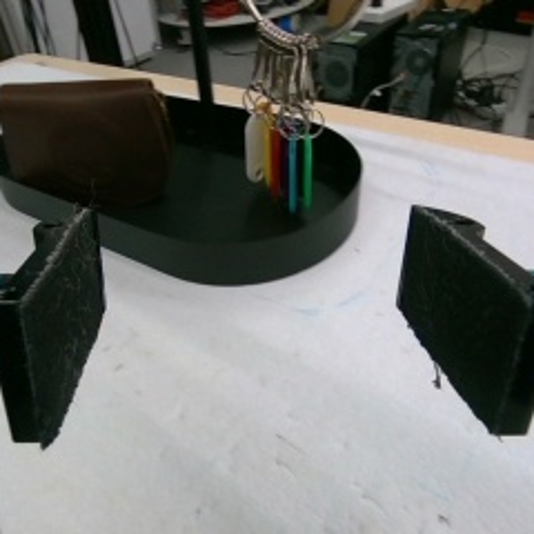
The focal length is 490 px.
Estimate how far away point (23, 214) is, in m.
0.352
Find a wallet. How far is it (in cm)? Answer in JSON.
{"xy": [87, 134], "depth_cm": 30.4}
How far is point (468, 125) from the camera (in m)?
1.693
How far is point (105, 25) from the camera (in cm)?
135.6
